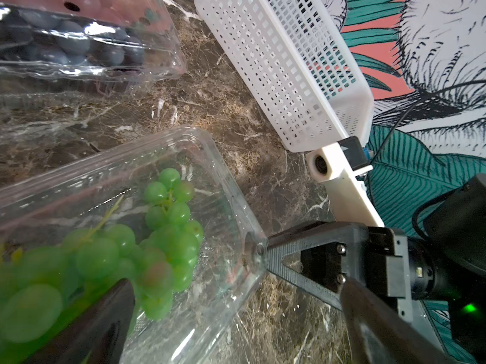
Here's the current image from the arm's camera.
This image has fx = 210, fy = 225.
Does the white basket at column 270, row 24 lie on the left-hand or right-hand side of the gripper?

right

What side-to-side motion aligns the claw with the container at column 26, row 215? I need it in inches.

left: 5 in

How far in the gripper's pointing direction does the container at column 26, row 215 lie beyond the fingertips? I need it in inches.

2 in

